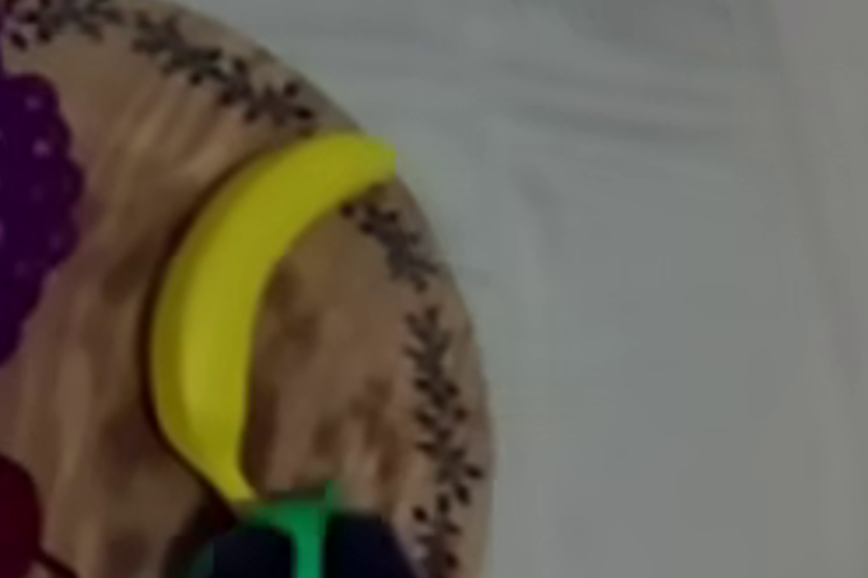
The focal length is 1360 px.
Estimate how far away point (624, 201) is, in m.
0.643
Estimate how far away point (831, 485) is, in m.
0.674
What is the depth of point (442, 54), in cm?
60.5
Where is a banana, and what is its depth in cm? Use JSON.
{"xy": [271, 197], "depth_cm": 48.8}
